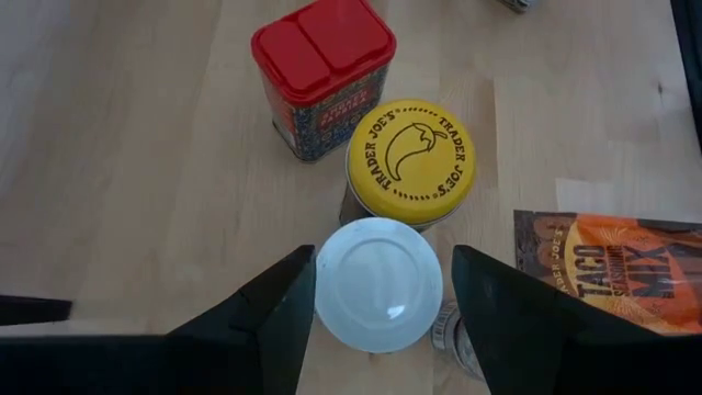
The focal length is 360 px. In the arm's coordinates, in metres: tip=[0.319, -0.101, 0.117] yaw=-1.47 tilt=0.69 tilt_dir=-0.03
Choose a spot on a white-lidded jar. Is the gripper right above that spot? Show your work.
White-lidded jar: pixel (378, 284)
Where the gripper would land: (380, 268)
Error right in the picture ~ -0.001 m
Error up in the picture ~ -0.006 m
Picture right, in the arm's axes = (cos(yaw), sin(yaw)) = (cos(-1.47), sin(-1.47)) = (0.101, -0.995)
Picture up, in the arm's axes = (-sin(yaw), cos(yaw)) = (0.995, 0.101)
Move = error right * picture right + error up * picture up = -0.001 * (0.101, -0.995) + (-0.006) * (0.995, 0.101) = (-0.006, 0.000) m
New position = tip + move = (0.319, -0.101) + (-0.006, 0.000) = (0.313, -0.101) m
Distance to move = sqrt((-0.006)**2 + 0.000**2) = 0.006 m
Lined up (within 0.02 m)? 0.006 < 0.02, so yes
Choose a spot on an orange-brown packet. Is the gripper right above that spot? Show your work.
Orange-brown packet: pixel (614, 269)
Where the gripper would land: (380, 268)
Error right in the picture ~ 0.168 m
Error up in the picture ~ 0.015 m
Picture right, in the arm's axes = (cos(yaw), sin(yaw)) = (cos(-1.47), sin(-1.47)) = (0.101, -0.995)
Picture up, in the arm's axes = (-sin(yaw), cos(yaw)) = (0.995, 0.101)
Move = error right * picture right + error up * picture up = 0.168 * (0.101, -0.995) + 0.015 * (0.995, 0.101) = (0.032, -0.166) m
New position = tip + move = (0.319, -0.101) + (0.032, -0.166) = (0.351, -0.267) m
Distance to move = sqrt(0.032**2 + (-0.166)**2) = 0.169 m
Lined up (within 0.02 m)? 0.169 >= 0.02, so no
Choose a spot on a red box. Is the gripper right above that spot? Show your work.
Red box: pixel (324, 66)
Where the gripper would land: (380, 268)
Error right in the picture ~ -0.021 m
Error up in the picture ~ 0.098 m
Picture right, in the arm's axes = (cos(yaw), sin(yaw)) = (cos(-1.47), sin(-1.47)) = (0.101, -0.995)
Picture up, in the arm's axes = (-sin(yaw), cos(yaw)) = (0.995, 0.101)
Move = error right * picture right + error up * picture up = -0.021 * (0.101, -0.995) + 0.098 * (0.995, 0.101) = (0.095, 0.031) m
New position = tip + move = (0.319, -0.101) + (0.095, 0.031) = (0.414, -0.070) m
Distance to move = sqrt(0.095**2 + 0.031**2) = 0.100 m
Lined up (within 0.02 m)? 0.100 >= 0.02, so no
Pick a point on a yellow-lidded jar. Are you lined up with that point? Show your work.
Yellow-lidded jar: pixel (410, 162)
Where the gripper would land: (380, 268)
Error right in the picture ~ 0.012 m
Error up in the picture ~ 0.038 m
Picture right, in the arm's axes = (cos(yaw), sin(yaw)) = (cos(-1.47), sin(-1.47)) = (0.101, -0.995)
Picture up, in the arm's axes = (-sin(yaw), cos(yaw)) = (0.995, 0.101)
Move = error right * picture right + error up * picture up = 0.012 * (0.101, -0.995) + 0.038 * (0.995, 0.101) = (0.039, -0.008) m
New position = tip + move = (0.319, -0.101) + (0.039, -0.008) = (0.358, -0.109) m
Distance to move = sqrt(0.039**2 + (-0.008)**2) = 0.040 m
Lined up (within 0.02 m)? 0.040 >= 0.02, so no
